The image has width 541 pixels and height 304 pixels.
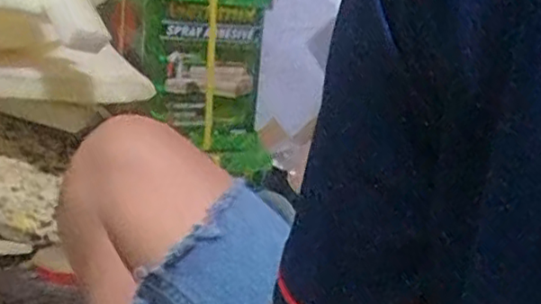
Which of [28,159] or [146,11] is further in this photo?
[146,11]

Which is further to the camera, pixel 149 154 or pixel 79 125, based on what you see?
pixel 79 125

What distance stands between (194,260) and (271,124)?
44.32 inches

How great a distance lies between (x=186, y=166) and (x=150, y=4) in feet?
2.171

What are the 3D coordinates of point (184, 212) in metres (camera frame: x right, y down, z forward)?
(-0.072, 0.050, 0.534)

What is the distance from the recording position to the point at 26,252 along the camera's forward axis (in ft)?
2.897

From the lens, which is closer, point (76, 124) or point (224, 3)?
point (76, 124)

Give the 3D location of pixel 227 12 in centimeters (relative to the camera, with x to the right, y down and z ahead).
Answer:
(-7.9, -25.3, 117.5)

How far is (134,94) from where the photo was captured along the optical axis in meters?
1.011

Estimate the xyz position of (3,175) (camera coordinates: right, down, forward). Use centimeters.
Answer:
(-39.1, 3.5, 92.9)

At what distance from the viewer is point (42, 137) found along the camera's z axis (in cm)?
102.7

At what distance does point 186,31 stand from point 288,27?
1.537 feet

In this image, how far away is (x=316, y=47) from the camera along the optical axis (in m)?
1.694

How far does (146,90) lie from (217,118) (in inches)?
8.26

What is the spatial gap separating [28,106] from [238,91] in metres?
0.444

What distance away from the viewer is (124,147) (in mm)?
500

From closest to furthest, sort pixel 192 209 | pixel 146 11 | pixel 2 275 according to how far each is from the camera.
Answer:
pixel 192 209
pixel 2 275
pixel 146 11

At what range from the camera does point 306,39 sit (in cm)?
165.9

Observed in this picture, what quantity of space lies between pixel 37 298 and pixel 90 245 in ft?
1.232

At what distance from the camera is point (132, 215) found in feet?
1.678

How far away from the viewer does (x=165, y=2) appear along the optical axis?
113.9 cm

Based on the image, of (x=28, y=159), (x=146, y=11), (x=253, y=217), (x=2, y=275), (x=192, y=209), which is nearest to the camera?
(x=253, y=217)

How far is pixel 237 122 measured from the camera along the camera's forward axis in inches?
49.14
